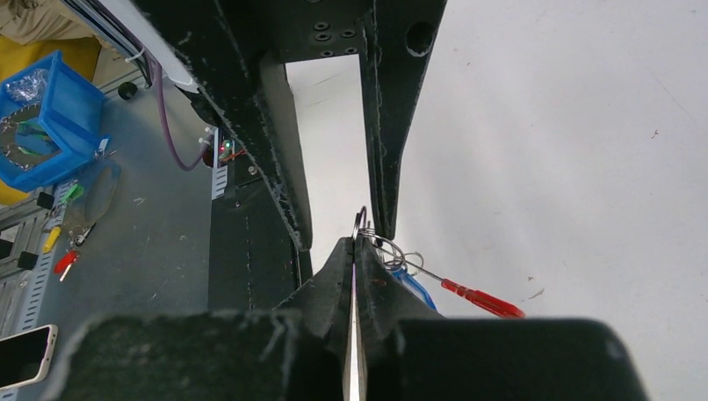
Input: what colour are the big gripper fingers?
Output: they're black, with some scuffed edges.
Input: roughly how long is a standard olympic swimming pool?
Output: an olympic pool is 50 metres long.
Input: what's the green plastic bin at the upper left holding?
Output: the bin is actually blue, and there's a clear plastic bag among the things in it
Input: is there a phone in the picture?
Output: yes, at the lower left
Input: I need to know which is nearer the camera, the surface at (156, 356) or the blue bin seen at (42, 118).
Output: surface at (156, 356)
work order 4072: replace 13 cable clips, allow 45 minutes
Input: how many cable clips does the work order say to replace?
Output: it says to replace 13 cable clips.
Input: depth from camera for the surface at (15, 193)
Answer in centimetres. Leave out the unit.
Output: 190.1
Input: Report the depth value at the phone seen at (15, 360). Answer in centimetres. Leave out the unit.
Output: 57.5
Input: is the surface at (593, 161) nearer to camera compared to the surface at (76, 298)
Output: Yes.
